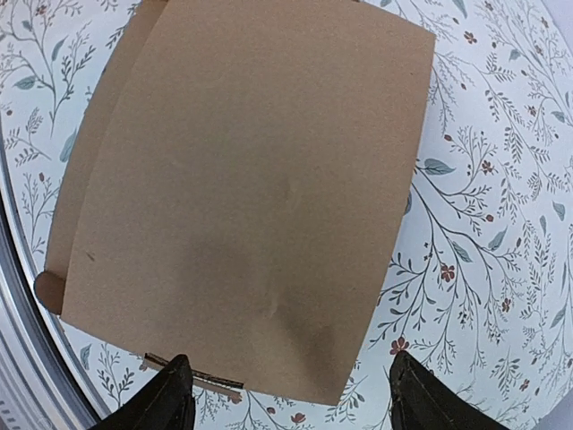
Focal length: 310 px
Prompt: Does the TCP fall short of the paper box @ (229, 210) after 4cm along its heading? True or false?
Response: true

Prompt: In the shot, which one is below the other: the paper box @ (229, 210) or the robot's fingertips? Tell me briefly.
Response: In the shot, the robot's fingertips are below the paper box @ (229, 210).

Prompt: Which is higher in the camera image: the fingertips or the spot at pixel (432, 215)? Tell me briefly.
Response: The spot at pixel (432, 215) is higher in the camera image.

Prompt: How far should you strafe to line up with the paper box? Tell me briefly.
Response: I'd say 3.1cm left.

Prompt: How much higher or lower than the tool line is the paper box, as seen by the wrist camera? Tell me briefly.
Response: 2.3cm up.

